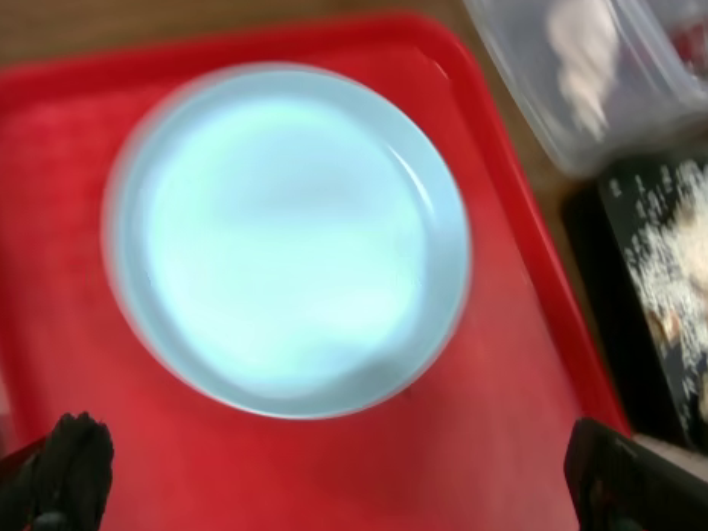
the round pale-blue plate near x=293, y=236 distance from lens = 10.6 inches
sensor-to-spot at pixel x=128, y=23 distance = 10.7 inches
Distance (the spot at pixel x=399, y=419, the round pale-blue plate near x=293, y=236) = 4.5 inches
